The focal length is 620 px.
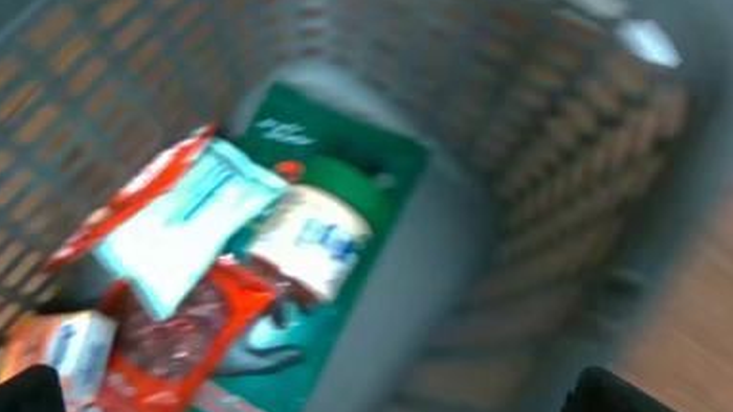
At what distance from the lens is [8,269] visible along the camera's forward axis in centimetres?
37.2

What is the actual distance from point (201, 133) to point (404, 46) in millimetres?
163

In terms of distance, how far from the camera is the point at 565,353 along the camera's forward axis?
243 mm

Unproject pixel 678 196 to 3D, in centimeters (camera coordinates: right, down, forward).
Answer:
(11.9, -0.4, 24.9)

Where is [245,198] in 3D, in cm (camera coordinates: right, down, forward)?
(-8.8, -0.6, 44.5)

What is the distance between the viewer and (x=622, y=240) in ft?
0.867

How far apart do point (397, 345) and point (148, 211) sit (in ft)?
0.650

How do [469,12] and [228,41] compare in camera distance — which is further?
[228,41]

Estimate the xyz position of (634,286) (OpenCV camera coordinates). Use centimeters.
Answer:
(9.6, 2.9, 23.6)

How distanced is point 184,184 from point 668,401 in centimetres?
39.3

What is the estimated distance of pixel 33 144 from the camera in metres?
0.327

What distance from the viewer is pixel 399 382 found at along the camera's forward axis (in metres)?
0.438

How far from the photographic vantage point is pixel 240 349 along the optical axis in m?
0.430

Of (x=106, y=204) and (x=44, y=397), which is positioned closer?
(x=44, y=397)

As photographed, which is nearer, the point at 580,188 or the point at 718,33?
the point at 718,33

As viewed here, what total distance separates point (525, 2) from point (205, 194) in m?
0.243

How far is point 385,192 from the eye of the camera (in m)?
0.480

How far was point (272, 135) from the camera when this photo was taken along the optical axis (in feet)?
1.602

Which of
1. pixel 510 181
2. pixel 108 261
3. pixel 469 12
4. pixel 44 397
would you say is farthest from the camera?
pixel 510 181

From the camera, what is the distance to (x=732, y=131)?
25.2 centimetres

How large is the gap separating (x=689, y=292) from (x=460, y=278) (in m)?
0.194

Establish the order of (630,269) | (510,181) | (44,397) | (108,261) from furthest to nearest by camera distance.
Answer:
(510,181) → (108,261) → (630,269) → (44,397)

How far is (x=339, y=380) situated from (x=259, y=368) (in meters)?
0.057
